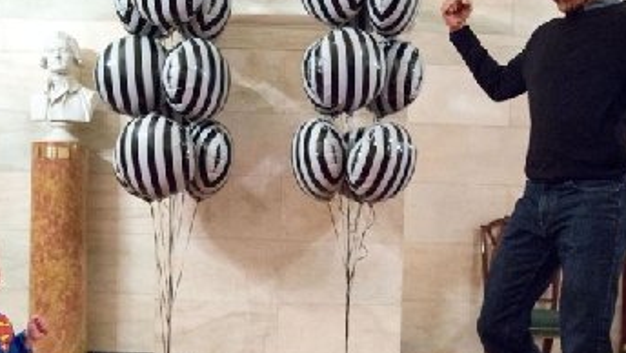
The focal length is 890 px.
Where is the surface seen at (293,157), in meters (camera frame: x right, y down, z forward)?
(-0.07, -0.07, 3.51)

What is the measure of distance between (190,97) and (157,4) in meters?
0.36

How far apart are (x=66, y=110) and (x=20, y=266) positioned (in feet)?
2.80

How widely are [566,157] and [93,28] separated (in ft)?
9.21

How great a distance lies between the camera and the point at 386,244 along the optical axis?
400cm

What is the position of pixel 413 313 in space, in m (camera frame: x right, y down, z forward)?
(0.51, 0.69, 4.46)

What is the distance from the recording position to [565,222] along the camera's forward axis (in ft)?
7.14

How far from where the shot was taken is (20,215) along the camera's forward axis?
4360 mm

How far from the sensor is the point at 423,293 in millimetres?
4464

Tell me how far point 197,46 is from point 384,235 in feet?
4.01

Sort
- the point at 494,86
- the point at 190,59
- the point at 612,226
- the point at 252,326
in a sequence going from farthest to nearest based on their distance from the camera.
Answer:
the point at 252,326 → the point at 190,59 → the point at 494,86 → the point at 612,226

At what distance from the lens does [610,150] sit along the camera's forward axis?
2.15 m

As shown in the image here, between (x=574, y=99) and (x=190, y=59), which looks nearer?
(x=574, y=99)

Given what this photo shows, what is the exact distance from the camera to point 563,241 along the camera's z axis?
85.8 inches

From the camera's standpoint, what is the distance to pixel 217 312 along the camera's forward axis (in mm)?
4057

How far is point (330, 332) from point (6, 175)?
1739mm

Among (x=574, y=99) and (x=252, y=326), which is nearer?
(x=574, y=99)

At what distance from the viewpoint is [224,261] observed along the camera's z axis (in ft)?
13.4

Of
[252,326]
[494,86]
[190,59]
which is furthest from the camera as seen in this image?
[252,326]

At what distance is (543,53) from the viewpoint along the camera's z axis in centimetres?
229

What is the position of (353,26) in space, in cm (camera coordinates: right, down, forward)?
(16, -57, 347)

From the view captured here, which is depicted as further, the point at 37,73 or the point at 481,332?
the point at 37,73

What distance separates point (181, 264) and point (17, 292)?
0.89 m
